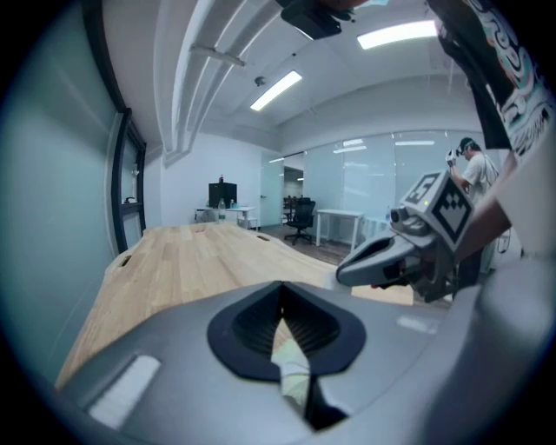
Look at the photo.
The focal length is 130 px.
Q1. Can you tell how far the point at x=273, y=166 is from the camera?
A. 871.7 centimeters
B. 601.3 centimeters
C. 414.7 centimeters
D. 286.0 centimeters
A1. C

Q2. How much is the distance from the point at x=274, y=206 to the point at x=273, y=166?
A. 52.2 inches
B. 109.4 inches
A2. A

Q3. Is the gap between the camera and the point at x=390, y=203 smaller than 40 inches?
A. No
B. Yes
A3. A

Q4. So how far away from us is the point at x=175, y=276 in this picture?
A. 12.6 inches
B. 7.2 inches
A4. A

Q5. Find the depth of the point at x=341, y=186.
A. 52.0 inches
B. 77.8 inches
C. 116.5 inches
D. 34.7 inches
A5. C

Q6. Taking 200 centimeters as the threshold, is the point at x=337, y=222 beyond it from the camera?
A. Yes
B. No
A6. A

